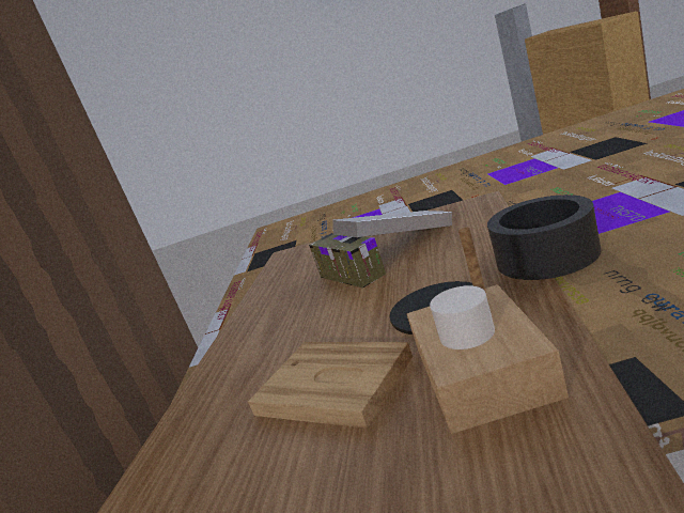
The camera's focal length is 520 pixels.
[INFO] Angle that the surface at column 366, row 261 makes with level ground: 90 deg
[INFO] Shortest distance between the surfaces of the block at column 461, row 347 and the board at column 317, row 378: 0.6 centimeters
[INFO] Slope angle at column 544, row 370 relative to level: 90 deg
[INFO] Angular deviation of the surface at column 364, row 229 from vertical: 0 deg
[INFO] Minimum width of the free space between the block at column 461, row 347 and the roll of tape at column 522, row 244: 7.6 centimeters
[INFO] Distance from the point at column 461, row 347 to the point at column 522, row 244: 17.1 centimeters
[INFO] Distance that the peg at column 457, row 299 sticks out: 2.9 centimeters
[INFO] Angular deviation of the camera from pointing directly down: 72 deg
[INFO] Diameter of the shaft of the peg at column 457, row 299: 4.0 centimeters
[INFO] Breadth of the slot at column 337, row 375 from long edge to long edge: 2.1 centimeters
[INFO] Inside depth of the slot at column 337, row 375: 0.3 centimeters
